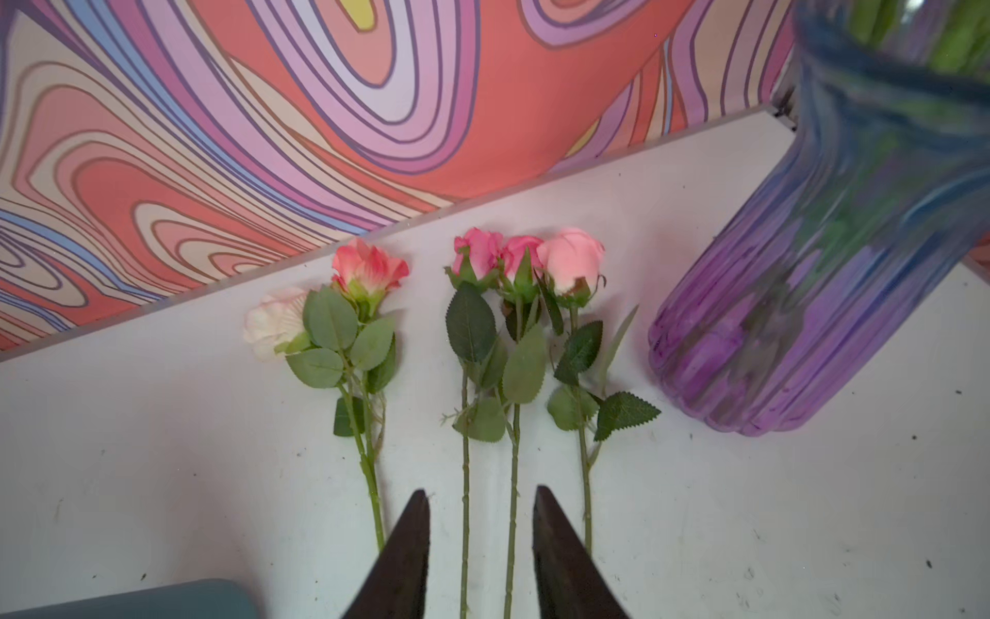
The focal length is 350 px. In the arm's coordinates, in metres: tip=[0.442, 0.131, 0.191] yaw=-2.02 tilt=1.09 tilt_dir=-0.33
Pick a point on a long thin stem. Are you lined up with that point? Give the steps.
Long thin stem: at (465, 527)
Where the gripper would land if it went straight down: (529, 542)
Gap right in the image ≈ -0.044 m
Gap up in the image ≈ 0.009 m
Image right, in the arm's axes = (cos(yaw), sin(yaw)) = (cos(-2.02), sin(-2.02)) = (-0.434, -0.901)
Image up, in the arm's axes = (-sin(yaw), cos(yaw)) = (0.901, -0.434)
Move = gap right × image right + gap up × image up = -0.044 × (-0.434, -0.901) + 0.009 × (0.901, -0.434) = (0.027, 0.036) m
Goal = tip + move = (0.442, 0.131) + (0.027, 0.036) = (0.469, 0.167) m
Distance to move = √(0.027² + 0.036²) = 0.045 m
Lined up (within 0.02 m)? 0.045 ≥ 0.02, so no
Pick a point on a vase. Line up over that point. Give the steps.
Vase: at (868, 211)
Where the gripper would land if it went straight down: (529, 542)
Gap right in the image ≈ 0.136 m
Gap up in the image ≈ 0.077 m
Image right, in the arm's axes = (cos(yaw), sin(yaw)) = (cos(-2.02), sin(-2.02)) = (-0.434, -0.901)
Image up, in the arm's axes = (-sin(yaw), cos(yaw)) = (0.901, -0.434)
Move = gap right × image right + gap up × image up = 0.136 × (-0.434, -0.901) + 0.077 × (0.901, -0.434) = (0.010, -0.156) m
Goal = tip + move = (0.442, 0.131) + (0.010, -0.156) = (0.452, -0.025) m
Distance to move = √(0.010² + (-0.156)²) = 0.156 m
Already lined up (within 0.02 m)? 0.156 ≥ 0.02, so no
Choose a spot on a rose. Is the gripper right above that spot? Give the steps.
Rose: at (273, 323)
Where the gripper would land if it went straight down: (529, 542)
Gap right in the image ≈ -0.218 m
Gap up in the image ≈ 0.164 m
Image right, in the arm's axes = (cos(yaw), sin(yaw)) = (cos(-2.02), sin(-2.02)) = (-0.434, -0.901)
Image up, in the arm's axes = (-sin(yaw), cos(yaw)) = (0.901, -0.434)
Move = gap right × image right + gap up × image up = -0.218 × (-0.434, -0.901) + 0.164 × (0.901, -0.434) = (0.242, 0.125) m
Goal = tip + move = (0.442, 0.131) + (0.242, 0.125) = (0.684, 0.256) m
Distance to move = √(0.242² + 0.125²) = 0.272 m
Lined up (within 0.02 m)? 0.272 ≥ 0.02, so no
